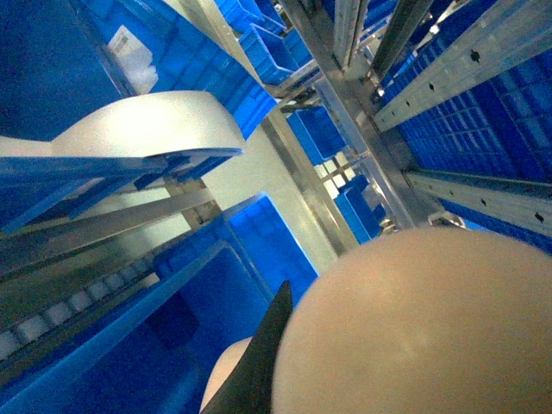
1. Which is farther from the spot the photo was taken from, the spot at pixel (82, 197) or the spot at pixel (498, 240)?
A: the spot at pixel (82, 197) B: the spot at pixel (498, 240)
A
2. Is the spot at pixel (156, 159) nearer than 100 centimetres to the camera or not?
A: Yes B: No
A
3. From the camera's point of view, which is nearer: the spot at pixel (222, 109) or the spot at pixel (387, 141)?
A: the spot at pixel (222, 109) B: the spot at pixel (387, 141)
A
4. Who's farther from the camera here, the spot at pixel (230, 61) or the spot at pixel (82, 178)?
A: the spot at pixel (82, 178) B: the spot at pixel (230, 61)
B
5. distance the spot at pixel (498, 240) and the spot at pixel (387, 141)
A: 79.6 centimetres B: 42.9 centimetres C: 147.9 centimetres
A
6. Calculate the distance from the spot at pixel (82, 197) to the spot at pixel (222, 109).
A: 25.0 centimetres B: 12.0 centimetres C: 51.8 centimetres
A
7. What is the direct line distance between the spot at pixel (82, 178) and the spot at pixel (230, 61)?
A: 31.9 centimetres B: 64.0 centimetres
A
